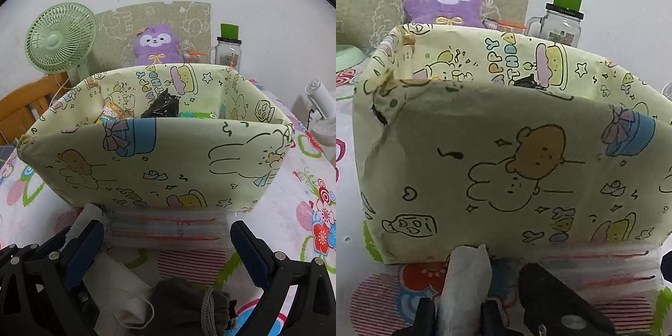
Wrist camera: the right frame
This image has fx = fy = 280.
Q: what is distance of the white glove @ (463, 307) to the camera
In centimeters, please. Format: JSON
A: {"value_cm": 9.8}
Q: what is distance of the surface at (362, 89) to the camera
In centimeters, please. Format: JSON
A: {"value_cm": 7.2}
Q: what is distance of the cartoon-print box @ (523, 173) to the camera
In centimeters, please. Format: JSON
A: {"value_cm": 10.1}
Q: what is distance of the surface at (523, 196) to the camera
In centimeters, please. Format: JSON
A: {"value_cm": 11.0}
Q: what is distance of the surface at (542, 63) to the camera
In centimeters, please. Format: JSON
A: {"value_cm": 22.7}
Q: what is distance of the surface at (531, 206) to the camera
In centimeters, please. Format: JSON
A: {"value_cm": 11.5}
